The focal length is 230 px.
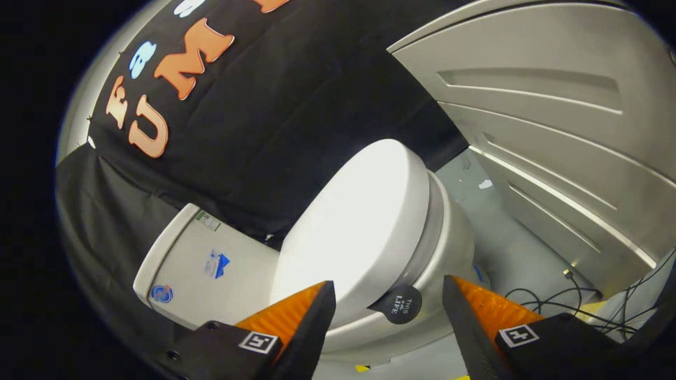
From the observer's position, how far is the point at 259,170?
1264mm

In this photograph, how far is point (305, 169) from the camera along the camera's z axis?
1.280 meters

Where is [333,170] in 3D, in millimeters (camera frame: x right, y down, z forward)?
(-30, -130, 1293)

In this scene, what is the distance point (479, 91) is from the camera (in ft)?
0.640

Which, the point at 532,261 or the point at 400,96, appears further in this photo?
the point at 400,96

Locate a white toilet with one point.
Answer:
(381, 226)

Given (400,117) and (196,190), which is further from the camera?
(196,190)

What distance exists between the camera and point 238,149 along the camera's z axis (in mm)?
1167

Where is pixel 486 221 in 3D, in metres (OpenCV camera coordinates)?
(0.422, 0.109, 0.543)

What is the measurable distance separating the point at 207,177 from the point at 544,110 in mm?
1537

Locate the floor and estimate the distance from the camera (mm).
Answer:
(500, 226), 495 mm

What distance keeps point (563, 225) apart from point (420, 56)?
1.145ft

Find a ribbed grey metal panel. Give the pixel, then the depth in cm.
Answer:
(563, 128), 10.4 cm

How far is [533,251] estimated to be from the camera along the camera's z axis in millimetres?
362

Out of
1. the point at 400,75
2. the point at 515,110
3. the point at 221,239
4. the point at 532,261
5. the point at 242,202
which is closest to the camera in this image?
the point at 515,110

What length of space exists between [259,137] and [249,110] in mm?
181

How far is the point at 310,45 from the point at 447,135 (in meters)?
0.940

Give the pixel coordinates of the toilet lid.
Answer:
[353,219]

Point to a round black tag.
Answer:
(400,305)

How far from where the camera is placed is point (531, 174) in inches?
8.83

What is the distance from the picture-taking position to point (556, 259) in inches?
11.37

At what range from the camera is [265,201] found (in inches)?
55.69
